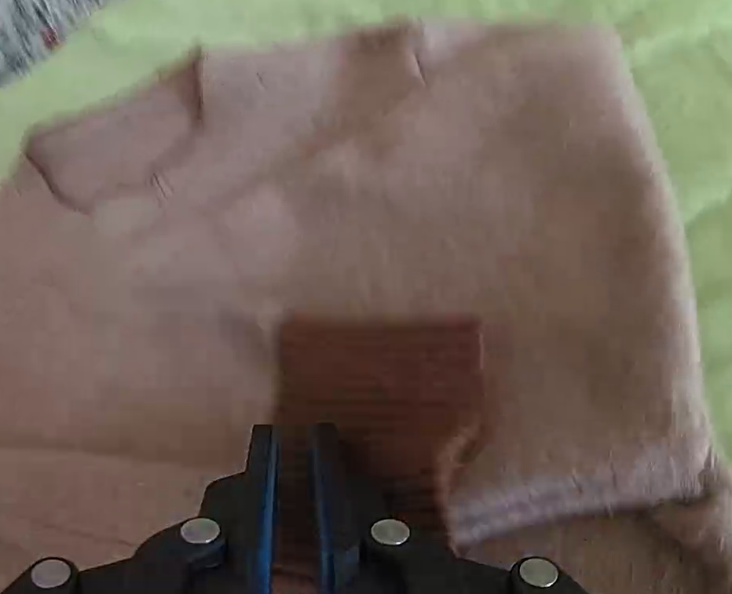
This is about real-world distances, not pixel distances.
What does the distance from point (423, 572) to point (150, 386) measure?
129mm

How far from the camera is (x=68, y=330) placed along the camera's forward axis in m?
0.191

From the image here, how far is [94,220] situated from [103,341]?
83mm

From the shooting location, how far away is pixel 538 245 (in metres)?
0.126

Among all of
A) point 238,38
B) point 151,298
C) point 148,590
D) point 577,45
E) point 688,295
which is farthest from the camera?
point 238,38

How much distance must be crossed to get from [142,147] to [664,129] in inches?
9.73

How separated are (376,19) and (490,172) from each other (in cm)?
12.7

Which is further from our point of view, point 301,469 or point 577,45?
point 577,45

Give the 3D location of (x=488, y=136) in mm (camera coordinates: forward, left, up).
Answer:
(149, -41, 52)

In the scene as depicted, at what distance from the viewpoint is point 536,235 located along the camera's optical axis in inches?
5.00

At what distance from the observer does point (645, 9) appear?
15.6 centimetres

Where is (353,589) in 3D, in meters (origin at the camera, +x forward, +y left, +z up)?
(0.069, 0.001, -0.047)

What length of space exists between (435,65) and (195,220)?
118 mm

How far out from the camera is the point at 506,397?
0.109m

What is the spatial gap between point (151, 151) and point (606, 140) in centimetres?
21.6

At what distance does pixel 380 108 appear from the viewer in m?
0.182

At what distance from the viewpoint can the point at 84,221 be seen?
22.8cm

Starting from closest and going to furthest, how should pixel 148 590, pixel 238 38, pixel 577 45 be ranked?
pixel 148 590
pixel 577 45
pixel 238 38

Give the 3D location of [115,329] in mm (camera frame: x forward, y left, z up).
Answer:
(182, 102, -13)

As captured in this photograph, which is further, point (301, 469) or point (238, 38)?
point (238, 38)

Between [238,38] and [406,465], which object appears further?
[238,38]

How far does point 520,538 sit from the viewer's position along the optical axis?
0.096 m

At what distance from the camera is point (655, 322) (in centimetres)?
9.6
